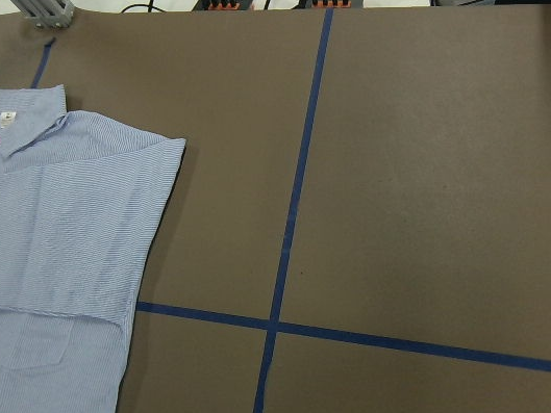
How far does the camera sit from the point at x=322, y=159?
53.8 cm.

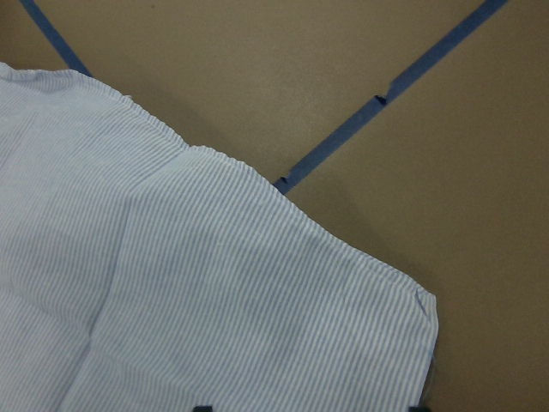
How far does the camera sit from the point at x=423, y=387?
17.4 cm.

